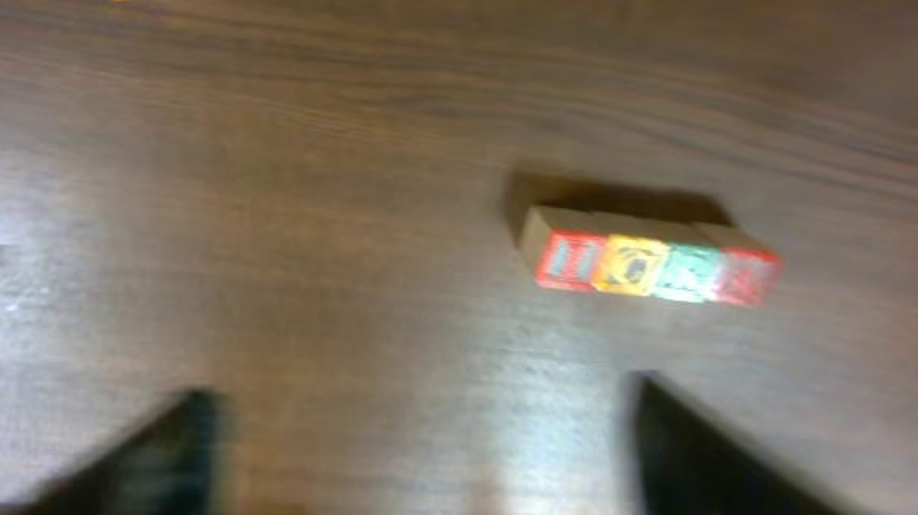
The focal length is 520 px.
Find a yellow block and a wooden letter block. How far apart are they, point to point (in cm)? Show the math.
Yellow block: at (635, 256), depth ≈ 25.0 cm
Wooden letter block: at (749, 272), depth ≈ 25.8 cm
Difference across the image ≈ 6.2 cm
Depth difference = 25.8 - 25.0 = 0.8 cm
Straight-line distance = sqrt(difference across the image^2 + depth difference^2) = sqrt(6.2^2 + 0.8^2) = 6.3 cm
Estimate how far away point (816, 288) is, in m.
0.303
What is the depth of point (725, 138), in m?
0.258
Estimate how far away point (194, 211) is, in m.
0.254
